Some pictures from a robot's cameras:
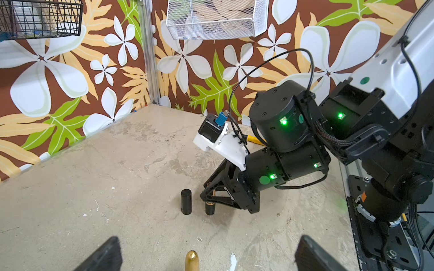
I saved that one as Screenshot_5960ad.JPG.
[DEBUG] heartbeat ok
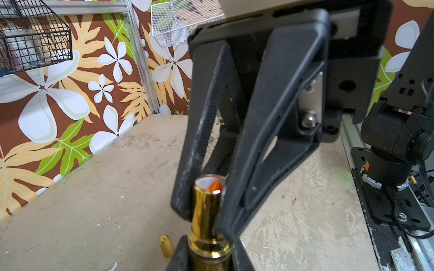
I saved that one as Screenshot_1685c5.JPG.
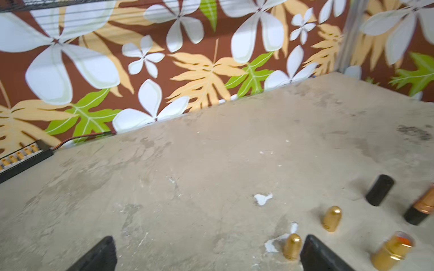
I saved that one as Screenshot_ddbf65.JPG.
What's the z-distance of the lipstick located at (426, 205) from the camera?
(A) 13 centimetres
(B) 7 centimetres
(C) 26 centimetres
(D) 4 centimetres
C
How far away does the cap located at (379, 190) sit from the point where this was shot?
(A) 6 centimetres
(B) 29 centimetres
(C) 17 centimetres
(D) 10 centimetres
B
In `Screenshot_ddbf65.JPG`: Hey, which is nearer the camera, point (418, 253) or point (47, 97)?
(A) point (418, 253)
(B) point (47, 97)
A
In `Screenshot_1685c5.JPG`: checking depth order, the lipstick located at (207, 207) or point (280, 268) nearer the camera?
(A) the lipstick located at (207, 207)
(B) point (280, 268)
A
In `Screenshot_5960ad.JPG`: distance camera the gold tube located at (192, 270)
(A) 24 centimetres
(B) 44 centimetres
A
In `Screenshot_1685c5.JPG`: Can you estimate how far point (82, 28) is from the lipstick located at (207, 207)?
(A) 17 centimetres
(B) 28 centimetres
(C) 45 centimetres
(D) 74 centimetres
D
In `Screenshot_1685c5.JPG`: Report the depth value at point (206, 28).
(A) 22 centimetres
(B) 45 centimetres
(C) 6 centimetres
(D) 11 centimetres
D
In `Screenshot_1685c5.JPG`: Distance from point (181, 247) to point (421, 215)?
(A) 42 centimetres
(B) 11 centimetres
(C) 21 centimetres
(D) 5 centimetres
A
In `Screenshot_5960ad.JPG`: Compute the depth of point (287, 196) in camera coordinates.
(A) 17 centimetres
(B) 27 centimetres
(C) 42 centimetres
C
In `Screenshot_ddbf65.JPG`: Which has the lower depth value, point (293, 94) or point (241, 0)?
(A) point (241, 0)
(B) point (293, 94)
A
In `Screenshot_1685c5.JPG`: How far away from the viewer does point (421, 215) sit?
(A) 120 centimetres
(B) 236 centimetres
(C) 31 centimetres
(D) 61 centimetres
C
